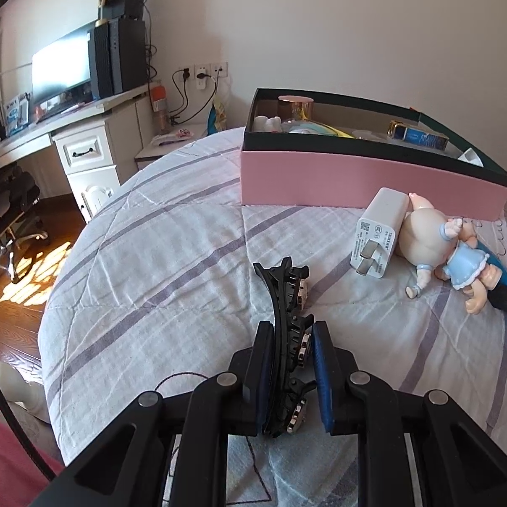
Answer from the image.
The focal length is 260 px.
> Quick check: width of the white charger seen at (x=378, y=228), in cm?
About 2.5 cm
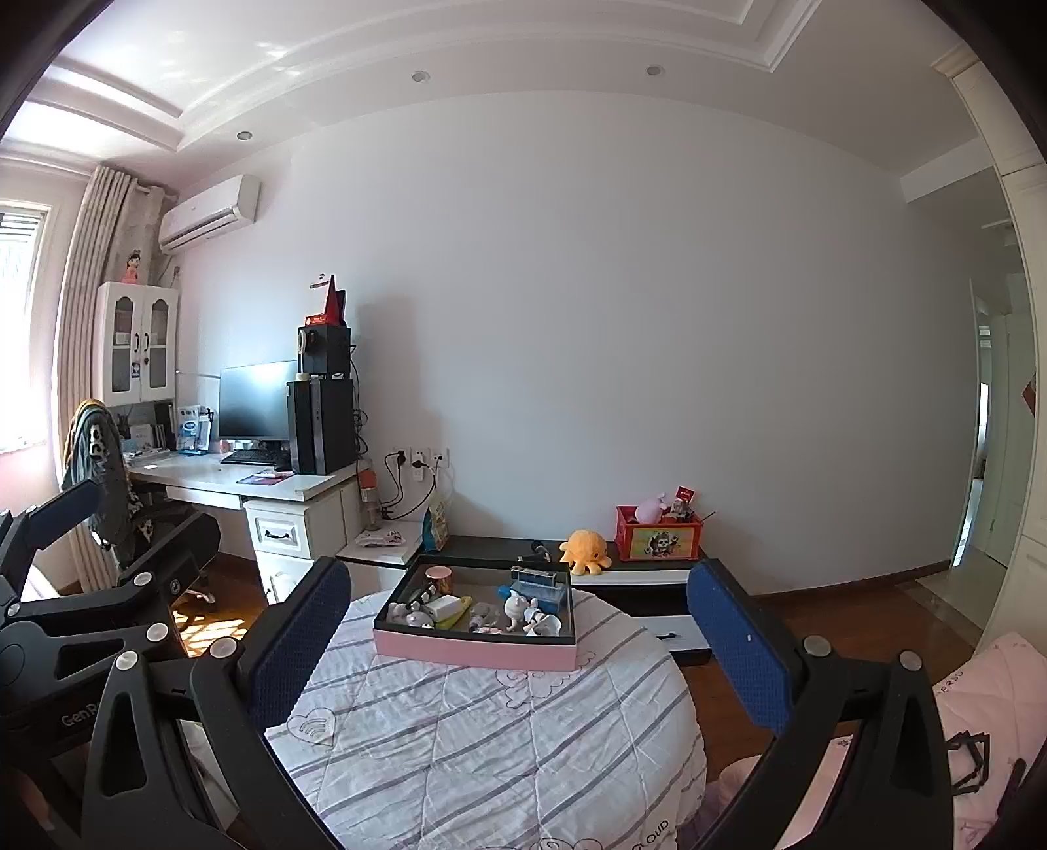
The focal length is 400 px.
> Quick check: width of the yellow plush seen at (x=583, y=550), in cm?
About 15.9 cm
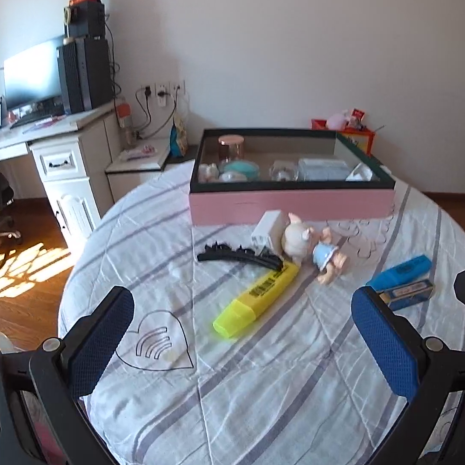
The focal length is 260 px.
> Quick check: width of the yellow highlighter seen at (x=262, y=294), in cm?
About 2.5 cm
